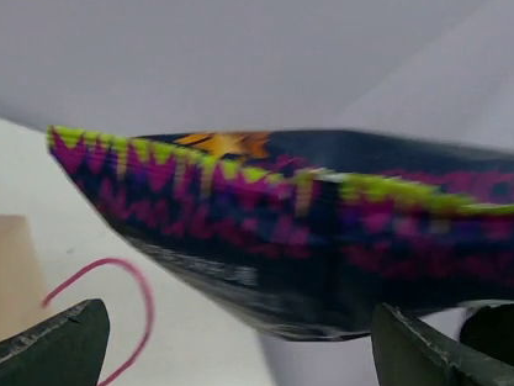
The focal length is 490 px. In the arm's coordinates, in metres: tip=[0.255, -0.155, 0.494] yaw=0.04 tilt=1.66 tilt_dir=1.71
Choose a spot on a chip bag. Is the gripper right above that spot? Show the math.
Chip bag: at (418, 252)
Going straight down, the gripper lands at: (237, 312)
Offset right in the picture ≈ 0.014 m
Offset up in the picture ≈ -0.002 m
Picture right, in the arm's axes = (cos(yaw), sin(yaw)) = (cos(0.04), sin(0.04)) = (0.999, 0.040)
Picture up, in the arm's axes = (-sin(yaw), cos(yaw)) = (-0.040, 0.999)
Move = offset right × picture right + offset up × picture up = 0.014 × (0.999, 0.040) + (-0.002) × (-0.040, 0.999) = (0.014, -0.001) m
Goal = tip + move = (0.255, -0.155) + (0.014, -0.001) = (0.269, -0.156) m
Distance to move = √(0.014² + (-0.001)²) = 0.014 m
Lined up (within 0.02 m)? 0.014 < 0.02, so yes
